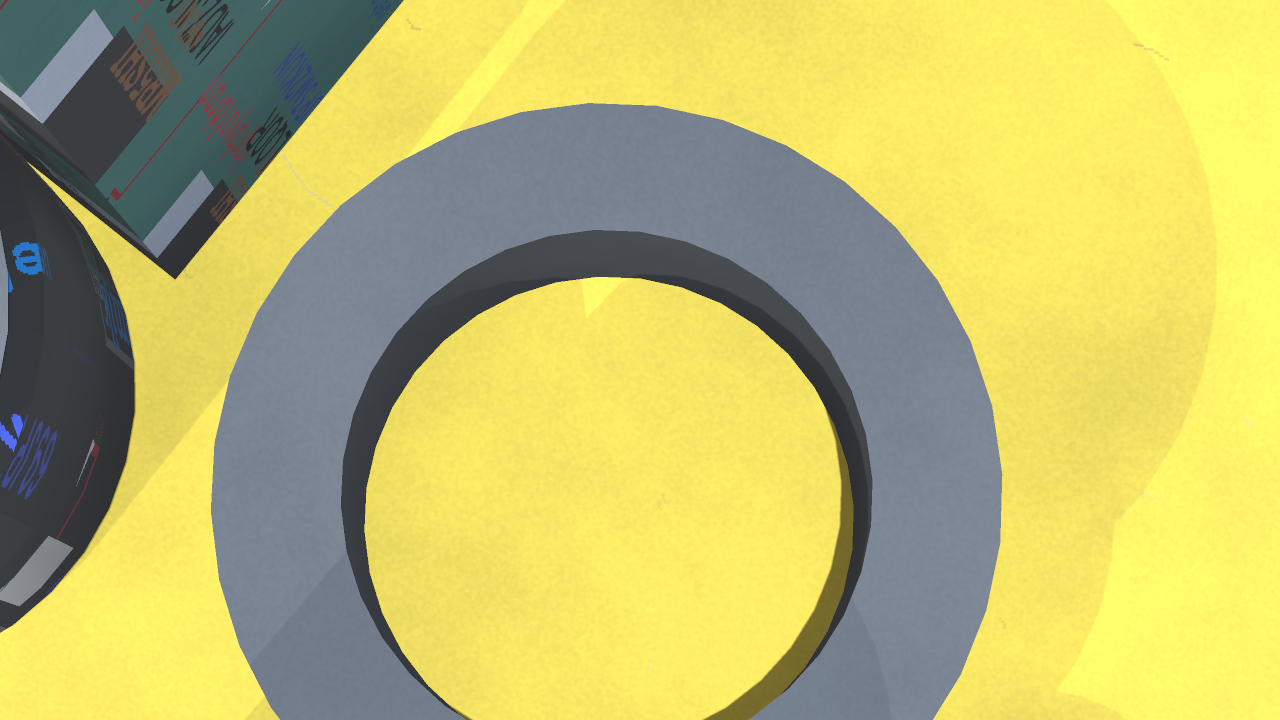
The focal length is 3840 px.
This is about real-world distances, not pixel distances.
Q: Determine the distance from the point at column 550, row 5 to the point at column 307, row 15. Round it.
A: Approx. 6 centimetres
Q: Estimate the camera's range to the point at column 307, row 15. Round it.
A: Approx. 55 centimetres
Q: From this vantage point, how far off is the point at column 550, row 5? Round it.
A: Approx. 61 centimetres
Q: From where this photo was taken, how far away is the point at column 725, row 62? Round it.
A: Approx. 60 centimetres
